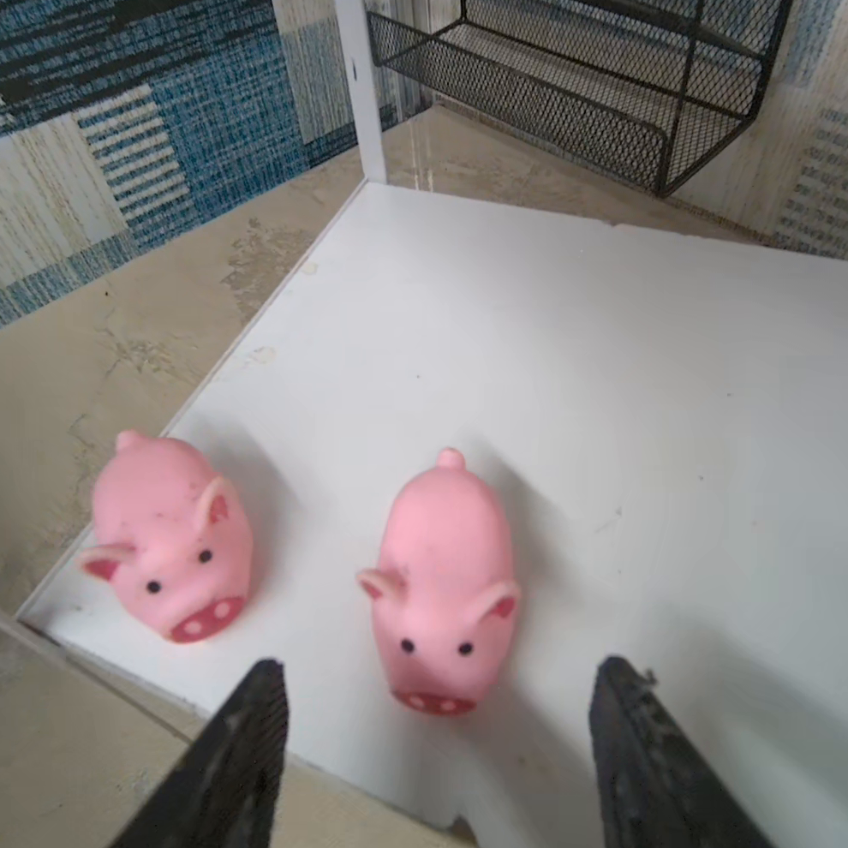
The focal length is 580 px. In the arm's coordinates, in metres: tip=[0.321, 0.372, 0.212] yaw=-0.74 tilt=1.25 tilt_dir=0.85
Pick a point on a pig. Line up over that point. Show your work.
Pig: at (442, 582)
Going straight down, the gripper lands at: (444, 758)
Gap right in the picture ~ 0.001 m
Gap up in the picture ~ 0.023 m
Picture right, in the arm's axes = (cos(yaw), sin(yaw)) = (cos(-0.74), sin(-0.74)) = (0.738, -0.674)
Picture up, in the arm's axes = (-sin(yaw), cos(yaw)) = (0.674, 0.738)
Move = gap right * picture right + gap up * picture up = 0.001 * (0.738, -0.674) + 0.023 * (0.674, 0.738) = (0.016, 0.016) m
Target = tip + move = (0.321, 0.372) + (0.016, 0.016) = (0.337, 0.388) m
Length of the move = sqrt(0.016**2 + 0.016**2) = 0.023 m
Lined up before the move (within 0.02 m)? 0.023 >= 0.02, so no
